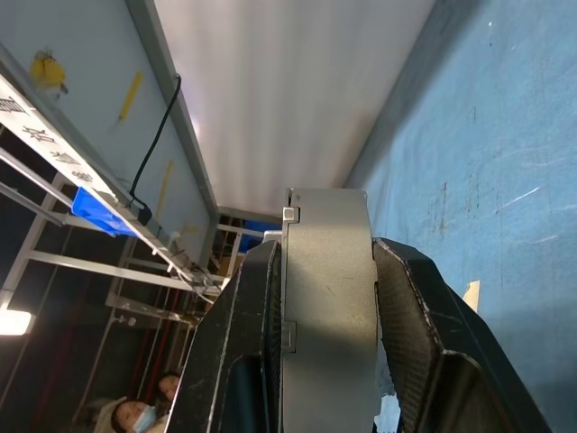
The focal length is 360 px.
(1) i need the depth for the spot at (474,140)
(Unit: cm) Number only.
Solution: 30.9
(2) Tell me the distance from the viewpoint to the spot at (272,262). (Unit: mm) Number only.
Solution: 81
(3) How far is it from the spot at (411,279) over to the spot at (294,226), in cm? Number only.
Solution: 3.7
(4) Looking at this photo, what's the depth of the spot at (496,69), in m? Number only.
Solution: 0.297
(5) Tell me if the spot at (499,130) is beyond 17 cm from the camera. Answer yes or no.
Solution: Yes
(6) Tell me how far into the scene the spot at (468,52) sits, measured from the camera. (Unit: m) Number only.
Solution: 0.361
